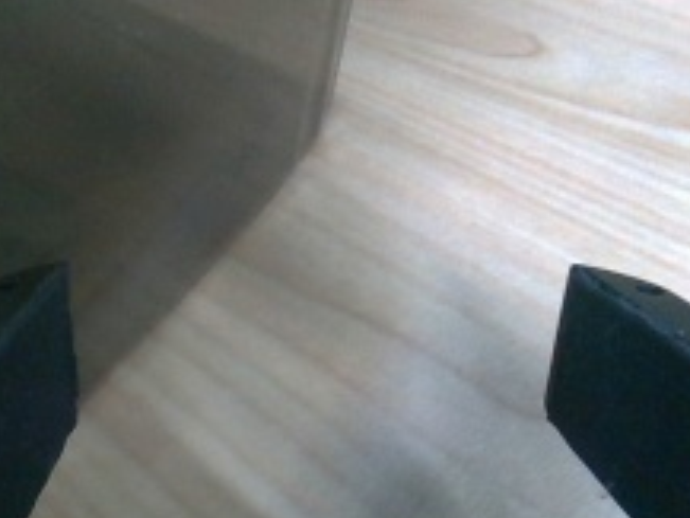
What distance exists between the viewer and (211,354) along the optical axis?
0.454 ft

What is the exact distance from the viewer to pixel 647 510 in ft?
0.281

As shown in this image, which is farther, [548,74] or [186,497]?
[548,74]

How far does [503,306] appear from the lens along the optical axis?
0.487ft

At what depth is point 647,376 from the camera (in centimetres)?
8.6

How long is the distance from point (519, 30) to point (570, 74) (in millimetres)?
21

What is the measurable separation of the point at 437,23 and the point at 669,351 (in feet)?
0.457

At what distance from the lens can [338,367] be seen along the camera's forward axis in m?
0.139

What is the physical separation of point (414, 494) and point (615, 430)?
0.045m

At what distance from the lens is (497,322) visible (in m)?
0.146

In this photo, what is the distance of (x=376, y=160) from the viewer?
0.557ft

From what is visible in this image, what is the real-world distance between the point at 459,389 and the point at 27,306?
3.39 inches

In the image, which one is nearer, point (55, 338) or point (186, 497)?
point (55, 338)

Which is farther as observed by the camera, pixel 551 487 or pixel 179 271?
pixel 179 271

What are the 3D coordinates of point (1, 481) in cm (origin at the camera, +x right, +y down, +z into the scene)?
(-3.7, 2.4, 7.0)

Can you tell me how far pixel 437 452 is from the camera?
0.426ft

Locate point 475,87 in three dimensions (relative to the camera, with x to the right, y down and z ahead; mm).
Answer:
(33, -44, 185)

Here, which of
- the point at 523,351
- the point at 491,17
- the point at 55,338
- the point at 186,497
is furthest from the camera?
the point at 491,17

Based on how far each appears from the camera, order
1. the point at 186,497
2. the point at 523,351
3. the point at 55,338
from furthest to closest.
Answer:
the point at 523,351 > the point at 186,497 > the point at 55,338

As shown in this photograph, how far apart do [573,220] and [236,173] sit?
0.250 ft

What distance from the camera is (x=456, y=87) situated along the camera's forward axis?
0.185 meters

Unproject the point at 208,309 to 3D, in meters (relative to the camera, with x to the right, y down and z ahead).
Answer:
(-0.029, 0.011, 0.144)
